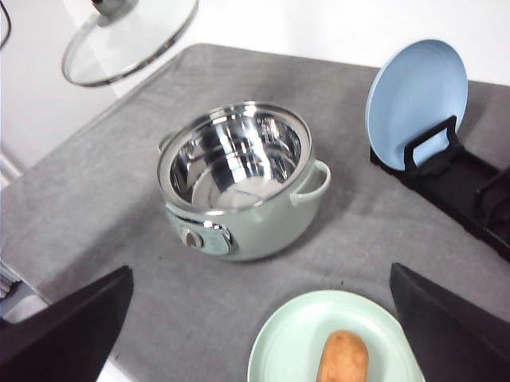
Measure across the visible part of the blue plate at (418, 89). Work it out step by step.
Real size ~ 19.2 cm
Opposite edges: (368, 135), (463, 64)
Size in the image = sqrt((463 - 368)**2 + (135 - 64)**2) = 119 px
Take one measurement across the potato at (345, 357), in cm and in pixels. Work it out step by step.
Real size ~ 4.9 cm
Opposite edges: (322, 355), (367, 360)
Size in the image = sqrt((367 - 322)**2 + (360 - 355)**2) = 45 px
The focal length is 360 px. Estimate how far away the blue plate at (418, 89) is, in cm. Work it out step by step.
Distance from the camera = focal length * real size / size in the image = 360 * 19.2 / 119 = 58.1 cm
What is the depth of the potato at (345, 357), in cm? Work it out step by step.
Distance from the camera = focal length * real size / size in the image = 360 * 4.9 / 45 = 39.2 cm
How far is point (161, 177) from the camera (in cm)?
53.7
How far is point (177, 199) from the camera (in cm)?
50.4
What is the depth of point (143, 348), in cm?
50.4
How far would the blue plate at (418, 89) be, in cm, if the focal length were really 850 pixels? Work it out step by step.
Distance from the camera = focal length * real size / size in the image = 850 * 19.2 / 119 = 137.1 cm
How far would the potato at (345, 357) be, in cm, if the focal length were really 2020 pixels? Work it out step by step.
Distance from the camera = focal length * real size / size in the image = 2020 * 4.9 / 45 = 220.0 cm
